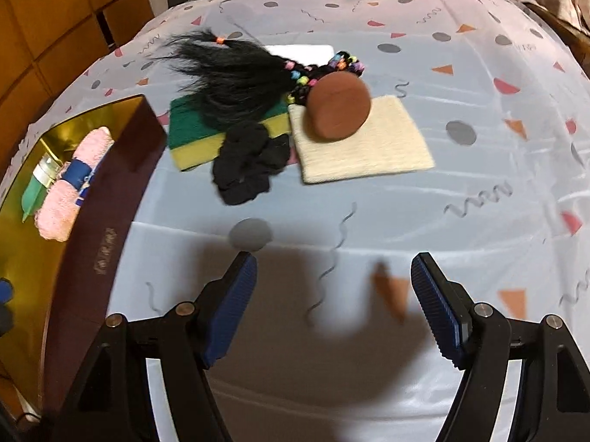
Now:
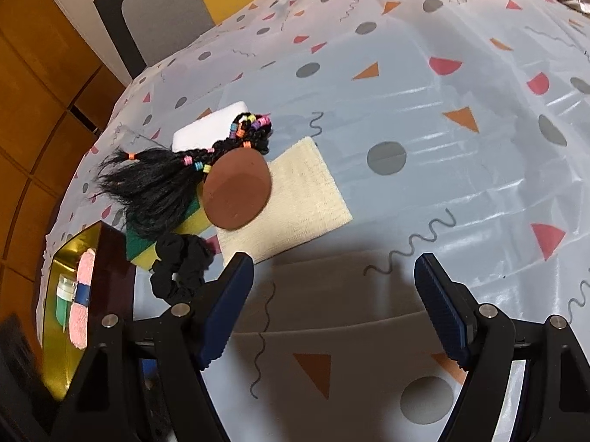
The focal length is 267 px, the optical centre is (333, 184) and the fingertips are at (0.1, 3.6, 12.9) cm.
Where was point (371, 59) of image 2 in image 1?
[447, 61]
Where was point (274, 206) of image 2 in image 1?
[365, 135]
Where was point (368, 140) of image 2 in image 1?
[446, 116]
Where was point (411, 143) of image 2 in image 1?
[479, 129]
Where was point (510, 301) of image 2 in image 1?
[547, 260]
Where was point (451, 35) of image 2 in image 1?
[514, 68]
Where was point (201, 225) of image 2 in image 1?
[276, 131]
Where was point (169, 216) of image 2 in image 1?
[250, 108]
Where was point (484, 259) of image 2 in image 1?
[530, 223]
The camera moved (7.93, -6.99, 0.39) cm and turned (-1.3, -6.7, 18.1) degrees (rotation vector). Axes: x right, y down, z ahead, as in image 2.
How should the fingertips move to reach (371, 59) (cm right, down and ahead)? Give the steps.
In image 1: (447, 61)
Lens distortion: too large to triangulate
Depth ≈ 27.0 cm
Right of the camera ≈ 4.3 cm
Down from the camera ≈ -13.8 cm
Offset = (right, down, depth) - fingertips = (4.3, -13.8, 27.0) - (0.1, 3.6, 12.9) = (4.2, -17.4, 14.1) cm
If I closed now, would that point be between the fingertips? no
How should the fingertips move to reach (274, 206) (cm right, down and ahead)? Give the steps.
In image 1: (365, 135)
Lens distortion: small
Corrected for the turn = (365, 135) rotated by (1.3, 6.7, -18.1) degrees = (379, 115)
Parallax in x = 379 - 274 = 105 px
Pixels from centre = 379 - 333 = 46 px
Depth = (focal length · move right - pixels from centre · move ahead) / parallax = (267 · 7.93 - 46 · 0.39) / 105 = (2117.31 - 17.94) / 105 = 2099.37 / 105 = 20.0 cm
Right of the camera = (x - centre x) · depth / focal length = (274 - 333) · 20.0 / 267 = -4.4 cm
Down from the camera = (y - centre y) · depth / focal length = (206 - 184) · 20.0 / 267 = 1.6 cm
Offset = (right, down, depth) - fingertips = (-4.4, 1.6, 20.0) - (0.1, 3.6, 12.9) = (-4.5, -2.0, 7.1) cm
If I closed now, would that point be between the fingertips? no
